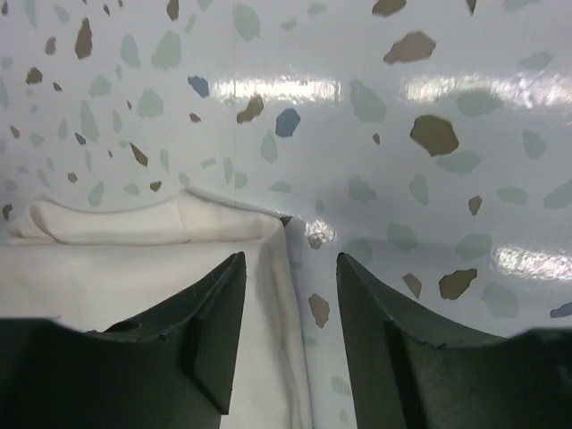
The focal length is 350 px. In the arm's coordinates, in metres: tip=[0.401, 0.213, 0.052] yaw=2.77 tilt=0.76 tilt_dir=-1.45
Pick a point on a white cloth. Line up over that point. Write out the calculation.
White cloth: at (50, 263)
Where the gripper would land: (323, 237)
Error right in the image ≈ -0.237 m
Error up in the image ≈ -0.047 m
Image right, in the arm's axes = (cos(yaw), sin(yaw)) = (cos(2.77), sin(2.77)) = (-0.932, 0.363)
Image up, in the arm's axes = (-sin(yaw), cos(yaw)) = (-0.363, -0.932)
Move = error right × image right + error up × image up = -0.237 × (-0.932, 0.363) + (-0.047) × (-0.363, -0.932) = (0.238, -0.042) m
New position = tip + move = (0.401, 0.213) + (0.238, -0.042) = (0.639, 0.171) m
Distance to move = √(0.238² + (-0.042)²) = 0.242 m
Lined up already (within 0.02 m)? 0.242 ≥ 0.02, so no
